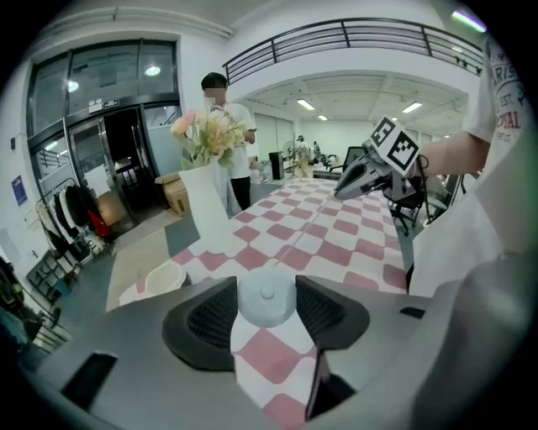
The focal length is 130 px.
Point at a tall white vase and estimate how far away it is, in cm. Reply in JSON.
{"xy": [212, 222], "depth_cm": 30.2}
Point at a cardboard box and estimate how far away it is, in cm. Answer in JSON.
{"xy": [178, 201], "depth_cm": 208.1}
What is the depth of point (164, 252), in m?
1.38
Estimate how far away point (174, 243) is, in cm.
151.5
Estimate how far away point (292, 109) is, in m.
4.02
